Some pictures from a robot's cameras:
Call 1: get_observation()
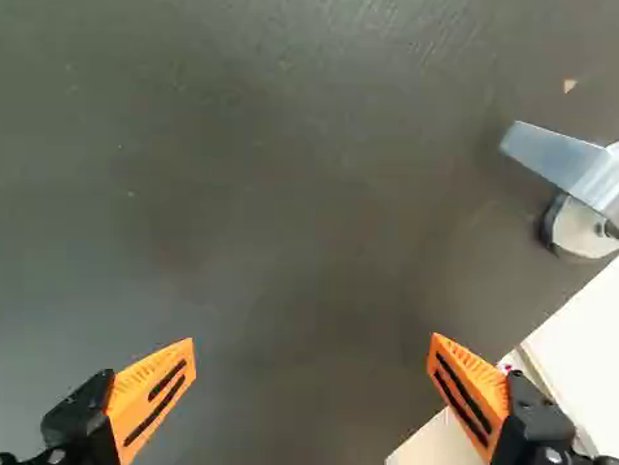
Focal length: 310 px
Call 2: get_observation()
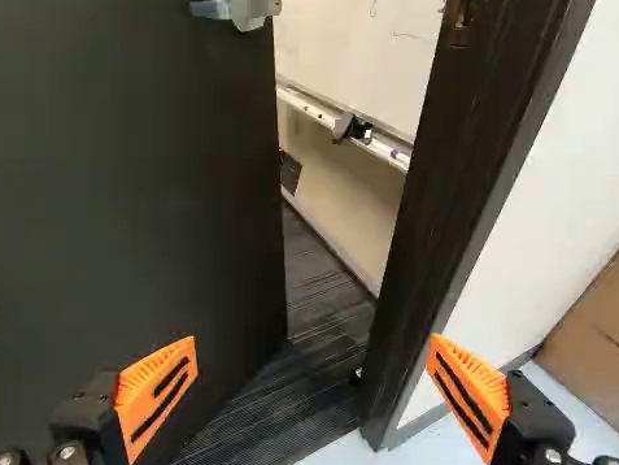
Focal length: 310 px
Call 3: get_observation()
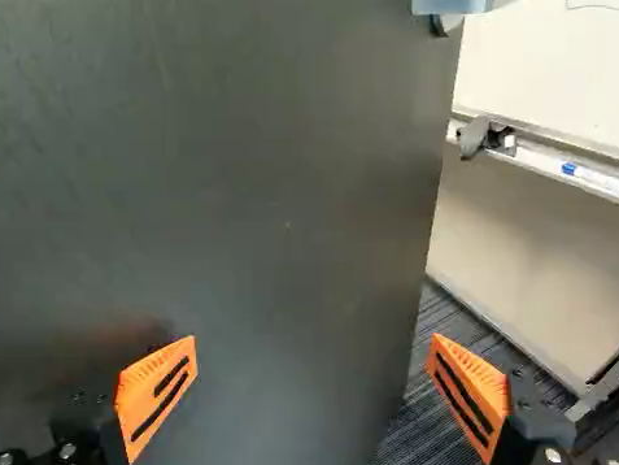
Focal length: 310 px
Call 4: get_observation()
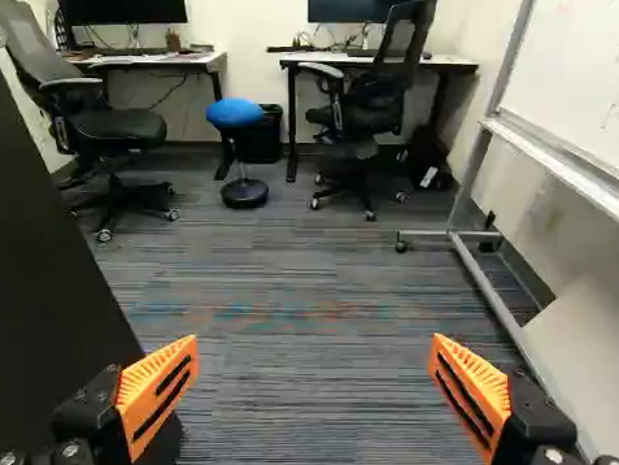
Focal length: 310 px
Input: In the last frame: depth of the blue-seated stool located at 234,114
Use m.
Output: About 1.778 m.
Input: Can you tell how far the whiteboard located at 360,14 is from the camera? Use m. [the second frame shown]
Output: About 0.973 m.
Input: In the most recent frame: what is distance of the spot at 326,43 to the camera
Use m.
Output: About 2.411 m.
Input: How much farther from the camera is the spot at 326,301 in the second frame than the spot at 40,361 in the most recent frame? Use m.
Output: 0.947 m.
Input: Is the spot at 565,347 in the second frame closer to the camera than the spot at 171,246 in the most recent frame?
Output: Yes.
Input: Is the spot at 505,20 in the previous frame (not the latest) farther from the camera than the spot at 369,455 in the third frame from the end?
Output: No.
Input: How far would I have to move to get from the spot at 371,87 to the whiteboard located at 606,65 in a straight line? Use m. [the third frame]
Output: About 0.597 m.
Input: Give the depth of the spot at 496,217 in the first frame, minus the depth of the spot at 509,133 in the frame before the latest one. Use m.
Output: -0.586 m.
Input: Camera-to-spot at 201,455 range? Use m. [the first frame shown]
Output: About 0.263 m.
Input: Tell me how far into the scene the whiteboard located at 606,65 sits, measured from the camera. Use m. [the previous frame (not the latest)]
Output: About 0.577 m.
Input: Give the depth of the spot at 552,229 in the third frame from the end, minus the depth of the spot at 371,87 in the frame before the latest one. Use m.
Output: 0.272 m.
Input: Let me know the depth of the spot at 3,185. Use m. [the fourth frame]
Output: About 0.376 m.
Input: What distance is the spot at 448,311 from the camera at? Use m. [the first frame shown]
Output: About 0.225 m.
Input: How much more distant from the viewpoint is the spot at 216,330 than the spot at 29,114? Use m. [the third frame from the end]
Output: About 0.421 m.
